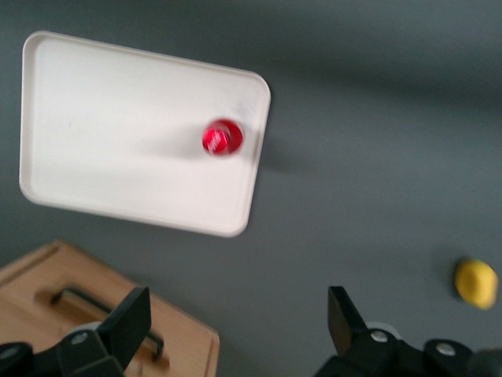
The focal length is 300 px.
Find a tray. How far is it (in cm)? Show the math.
Location: (115, 117)
Endpoints: (21, 113), (259, 157)
Span in pixels = √((259 - 21)² + (157 - 113)²) = 242 px
Actual span ≈ 38.3 cm
Depth = focal length · actual span / span in pixels = 300 · 38.3 / 242 = 47.5 cm
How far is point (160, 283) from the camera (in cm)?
54.2
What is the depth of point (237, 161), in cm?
49.8
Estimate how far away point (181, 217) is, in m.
0.52
